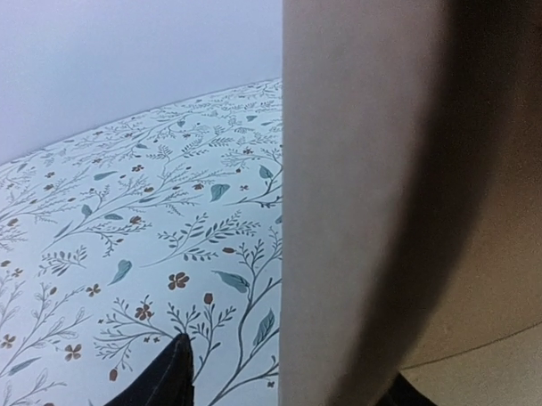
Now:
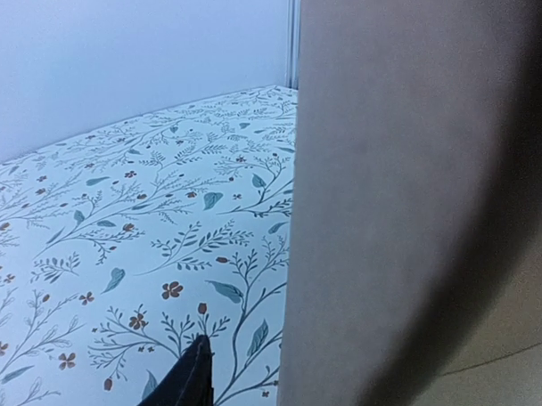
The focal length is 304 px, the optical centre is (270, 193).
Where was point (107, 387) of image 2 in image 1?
[112, 378]
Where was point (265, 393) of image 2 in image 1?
[270, 384]
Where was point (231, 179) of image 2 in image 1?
[238, 171]
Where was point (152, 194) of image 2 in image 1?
[159, 187]
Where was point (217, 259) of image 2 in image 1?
[223, 249]
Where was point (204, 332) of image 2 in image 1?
[209, 322]
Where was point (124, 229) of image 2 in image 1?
[131, 221]
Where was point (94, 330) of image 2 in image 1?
[100, 321]
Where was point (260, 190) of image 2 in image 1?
[267, 180]
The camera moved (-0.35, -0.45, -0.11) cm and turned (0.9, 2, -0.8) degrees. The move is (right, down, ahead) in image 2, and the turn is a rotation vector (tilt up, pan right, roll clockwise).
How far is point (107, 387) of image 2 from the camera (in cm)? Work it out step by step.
In image 1: (112, 378)
Lens distortion: too large to triangulate
Depth by eye ≈ 13.7 cm
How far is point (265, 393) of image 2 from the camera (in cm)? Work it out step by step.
In image 1: (270, 384)
Lens distortion: too large to triangulate
Depth by eye ≈ 14.5 cm
